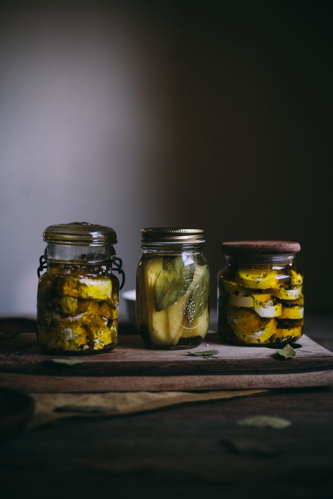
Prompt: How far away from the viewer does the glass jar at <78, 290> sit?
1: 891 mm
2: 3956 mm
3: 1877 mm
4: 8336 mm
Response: 1

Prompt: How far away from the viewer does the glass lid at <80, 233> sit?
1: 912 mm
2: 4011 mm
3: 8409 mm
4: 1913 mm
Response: 1

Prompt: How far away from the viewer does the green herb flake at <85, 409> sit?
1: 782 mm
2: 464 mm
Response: 1

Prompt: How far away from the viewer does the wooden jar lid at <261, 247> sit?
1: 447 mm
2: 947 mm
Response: 2

